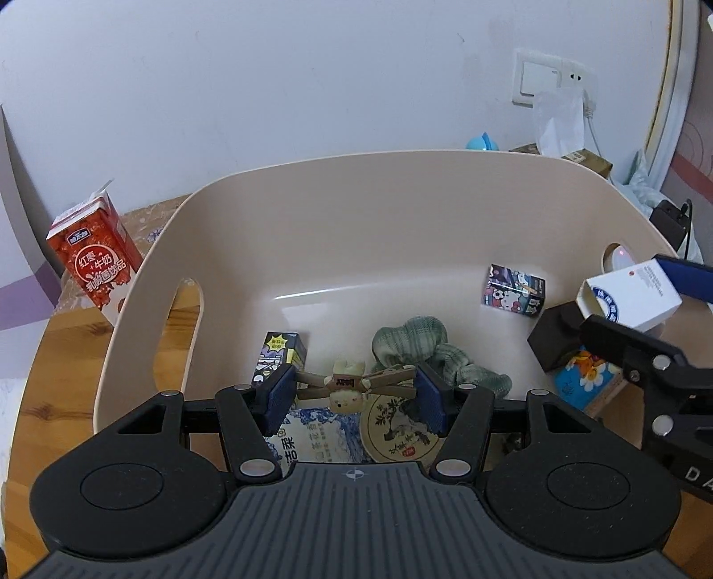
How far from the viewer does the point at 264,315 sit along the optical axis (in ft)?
0.873

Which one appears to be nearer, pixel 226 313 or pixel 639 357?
pixel 639 357

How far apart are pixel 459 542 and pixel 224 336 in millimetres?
211

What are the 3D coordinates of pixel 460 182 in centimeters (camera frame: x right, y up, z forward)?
(7.4, 7.8, 21.9)

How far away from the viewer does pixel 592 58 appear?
33.4 centimetres

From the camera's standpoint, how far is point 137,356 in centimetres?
12.7

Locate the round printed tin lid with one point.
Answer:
[397,428]

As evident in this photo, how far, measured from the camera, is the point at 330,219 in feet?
0.768

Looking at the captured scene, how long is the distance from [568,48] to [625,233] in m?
0.397

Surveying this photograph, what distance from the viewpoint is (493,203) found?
0.755ft

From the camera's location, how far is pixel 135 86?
0.973ft

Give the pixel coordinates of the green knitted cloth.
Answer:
[419, 348]

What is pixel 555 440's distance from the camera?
0.206 ft

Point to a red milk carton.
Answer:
(96,263)

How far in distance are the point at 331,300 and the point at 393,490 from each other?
222 millimetres

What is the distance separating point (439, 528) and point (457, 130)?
49.4cm

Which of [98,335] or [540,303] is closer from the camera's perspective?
[540,303]

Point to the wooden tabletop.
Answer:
(67, 348)

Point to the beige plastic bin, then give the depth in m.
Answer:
(312, 214), 0.229 m

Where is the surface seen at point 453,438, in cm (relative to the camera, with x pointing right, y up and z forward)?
(2.3, -3.5, 7.3)

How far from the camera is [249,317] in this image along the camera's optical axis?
25.8 cm

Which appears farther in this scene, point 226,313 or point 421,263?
point 421,263
